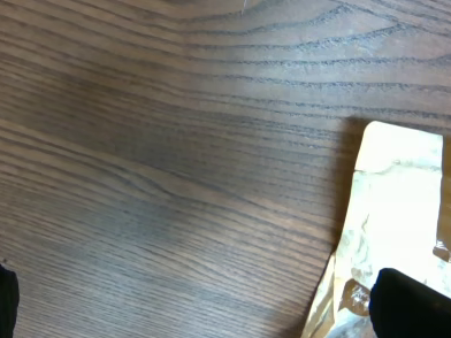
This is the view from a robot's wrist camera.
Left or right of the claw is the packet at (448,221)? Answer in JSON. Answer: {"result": "right"}
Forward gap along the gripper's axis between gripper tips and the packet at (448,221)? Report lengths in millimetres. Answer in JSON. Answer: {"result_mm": 85}
